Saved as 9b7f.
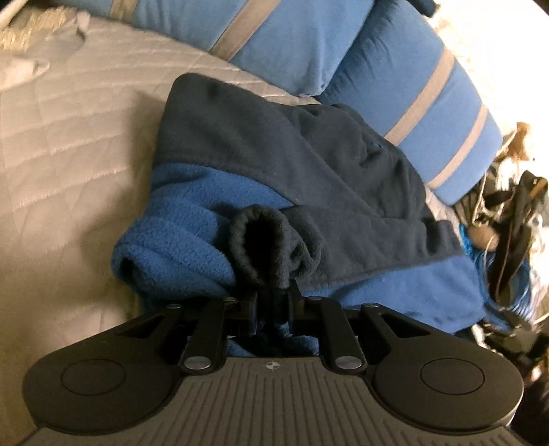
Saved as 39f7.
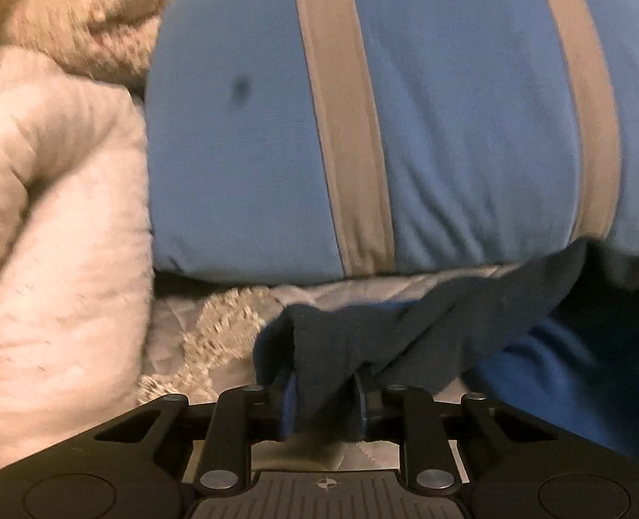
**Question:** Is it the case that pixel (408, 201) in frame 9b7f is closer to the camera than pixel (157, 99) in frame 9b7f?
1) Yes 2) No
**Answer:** 2) No

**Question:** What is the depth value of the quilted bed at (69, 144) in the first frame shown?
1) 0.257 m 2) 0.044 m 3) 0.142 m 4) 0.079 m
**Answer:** 3) 0.142 m

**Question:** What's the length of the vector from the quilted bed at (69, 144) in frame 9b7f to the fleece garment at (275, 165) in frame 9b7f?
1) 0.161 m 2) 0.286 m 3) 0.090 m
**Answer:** 1) 0.161 m

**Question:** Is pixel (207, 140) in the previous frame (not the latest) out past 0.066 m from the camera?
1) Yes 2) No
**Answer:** 1) Yes

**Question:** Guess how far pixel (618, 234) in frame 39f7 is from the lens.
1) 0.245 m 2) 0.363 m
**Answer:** 1) 0.245 m

